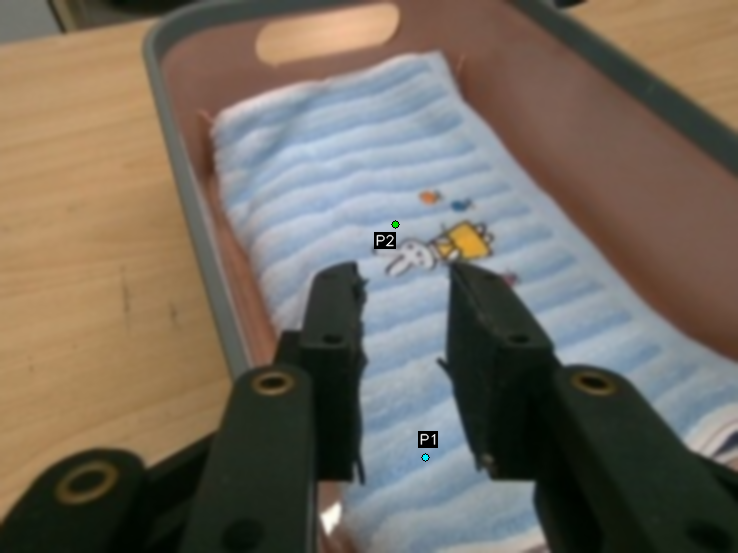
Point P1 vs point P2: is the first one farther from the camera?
no

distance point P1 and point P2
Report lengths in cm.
11.2 centimeters

